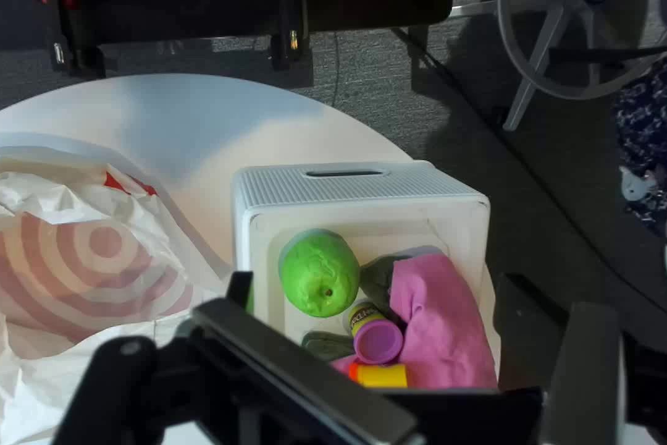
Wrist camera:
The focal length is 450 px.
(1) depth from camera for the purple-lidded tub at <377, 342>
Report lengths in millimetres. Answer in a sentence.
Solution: From where the picture was taken, the purple-lidded tub at <377, 342> is about 462 millimetres away.
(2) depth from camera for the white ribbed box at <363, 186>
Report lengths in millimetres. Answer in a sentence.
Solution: From where the picture was taken, the white ribbed box at <363, 186> is about 504 millimetres away.
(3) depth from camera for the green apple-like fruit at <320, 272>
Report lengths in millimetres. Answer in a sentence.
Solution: From where the picture was taken, the green apple-like fruit at <320, 272> is about 417 millimetres away.
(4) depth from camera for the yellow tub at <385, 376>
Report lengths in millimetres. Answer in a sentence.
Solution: From where the picture was taken, the yellow tub at <385, 376> is about 455 millimetres away.
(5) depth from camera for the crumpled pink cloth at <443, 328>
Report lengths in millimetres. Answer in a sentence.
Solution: From where the picture was taken, the crumpled pink cloth at <443, 328> is about 443 millimetres away.
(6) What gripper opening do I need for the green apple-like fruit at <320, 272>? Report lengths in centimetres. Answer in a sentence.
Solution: Side to side, the width of the green apple-like fruit at <320, 272> is about 8.0 centimetres.
